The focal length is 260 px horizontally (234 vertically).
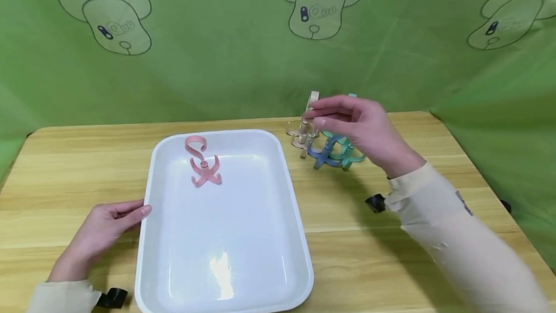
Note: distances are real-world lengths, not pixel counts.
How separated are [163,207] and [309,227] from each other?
0.885 ft

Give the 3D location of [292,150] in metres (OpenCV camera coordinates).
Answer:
(0.031, -0.014, 0.592)

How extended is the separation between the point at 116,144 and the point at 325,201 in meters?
0.485

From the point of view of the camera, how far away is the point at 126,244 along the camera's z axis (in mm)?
419

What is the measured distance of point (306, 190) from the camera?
20.33 inches

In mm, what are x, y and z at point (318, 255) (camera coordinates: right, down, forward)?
(69, 189, 445)

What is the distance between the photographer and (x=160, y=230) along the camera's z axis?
0.426 meters

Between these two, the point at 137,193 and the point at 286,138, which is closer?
the point at 137,193

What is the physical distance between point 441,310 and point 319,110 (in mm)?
394

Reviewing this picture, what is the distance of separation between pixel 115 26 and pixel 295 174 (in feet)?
1.395

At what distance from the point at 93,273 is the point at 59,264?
0.096 m

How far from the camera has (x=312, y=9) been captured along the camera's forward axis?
0.425m

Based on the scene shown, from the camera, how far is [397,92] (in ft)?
2.082

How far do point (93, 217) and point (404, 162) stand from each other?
43.6 centimetres

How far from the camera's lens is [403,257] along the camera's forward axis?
465 millimetres

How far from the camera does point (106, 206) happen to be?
36.7 cm

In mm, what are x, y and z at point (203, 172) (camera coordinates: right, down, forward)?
(-155, 36, 518)

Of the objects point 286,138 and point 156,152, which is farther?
point 286,138

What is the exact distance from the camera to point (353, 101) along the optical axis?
369mm

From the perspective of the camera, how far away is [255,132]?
52.3cm
